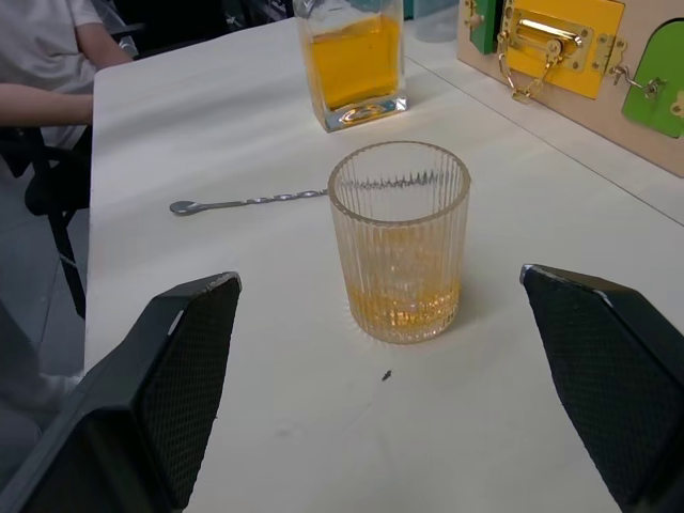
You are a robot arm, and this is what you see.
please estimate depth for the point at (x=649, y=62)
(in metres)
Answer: 0.30 metres
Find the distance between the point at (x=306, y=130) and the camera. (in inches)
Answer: 17 inches
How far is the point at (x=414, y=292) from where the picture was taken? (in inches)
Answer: 8 inches
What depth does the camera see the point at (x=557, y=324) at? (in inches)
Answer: 4 inches
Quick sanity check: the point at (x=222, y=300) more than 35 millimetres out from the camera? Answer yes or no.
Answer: Yes
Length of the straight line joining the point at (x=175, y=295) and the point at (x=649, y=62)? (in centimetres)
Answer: 37 centimetres
